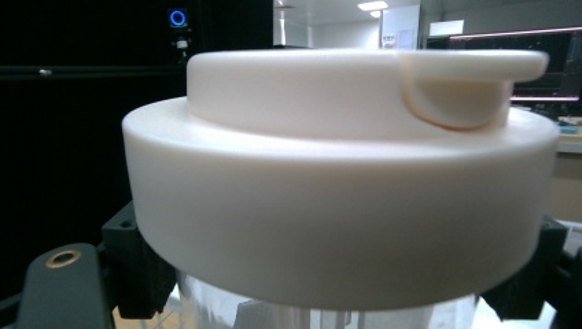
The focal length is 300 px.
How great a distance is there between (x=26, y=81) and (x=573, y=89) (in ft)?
7.39

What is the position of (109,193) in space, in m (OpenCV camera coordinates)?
(-0.672, 0.111, 1.099)

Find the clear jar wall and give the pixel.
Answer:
[275, 311]

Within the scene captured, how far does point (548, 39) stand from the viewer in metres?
1.49

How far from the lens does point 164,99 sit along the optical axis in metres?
1.26

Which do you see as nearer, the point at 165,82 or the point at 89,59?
the point at 89,59

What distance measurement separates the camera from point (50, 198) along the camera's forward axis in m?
0.93

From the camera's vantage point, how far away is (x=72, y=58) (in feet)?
3.08

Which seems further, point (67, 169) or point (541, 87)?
point (541, 87)

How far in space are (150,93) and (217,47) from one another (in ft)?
1.19

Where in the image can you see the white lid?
[343, 170]

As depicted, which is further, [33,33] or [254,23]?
[254,23]

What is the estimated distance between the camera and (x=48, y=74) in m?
0.87

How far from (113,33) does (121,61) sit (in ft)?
0.31

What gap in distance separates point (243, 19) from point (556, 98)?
161.0 centimetres

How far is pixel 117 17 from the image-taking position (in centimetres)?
106.1

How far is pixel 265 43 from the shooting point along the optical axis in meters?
1.29

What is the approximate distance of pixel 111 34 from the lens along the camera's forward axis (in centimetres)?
105.0

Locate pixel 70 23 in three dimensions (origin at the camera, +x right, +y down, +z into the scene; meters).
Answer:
(-0.689, -0.440, 0.927)
